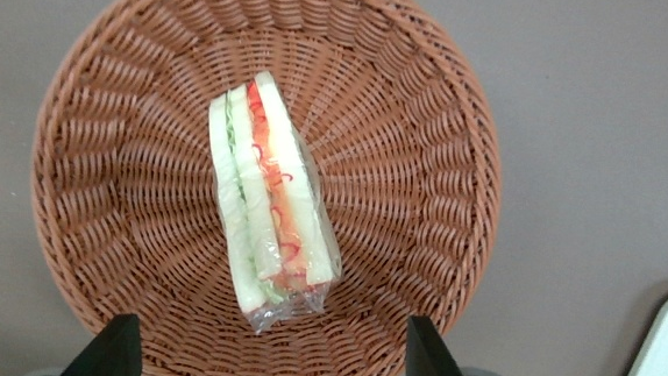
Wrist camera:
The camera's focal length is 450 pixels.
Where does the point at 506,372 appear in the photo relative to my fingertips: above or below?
Below
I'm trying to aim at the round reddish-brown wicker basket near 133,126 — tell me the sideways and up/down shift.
Left by 112 mm and up by 62 mm
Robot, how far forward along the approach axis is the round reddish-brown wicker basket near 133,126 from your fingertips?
About 168 mm
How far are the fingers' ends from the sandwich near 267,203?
About 72 mm
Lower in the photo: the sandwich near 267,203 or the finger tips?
The finger tips
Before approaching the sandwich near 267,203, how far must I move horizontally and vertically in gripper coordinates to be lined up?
Left by 9 mm and up by 30 mm
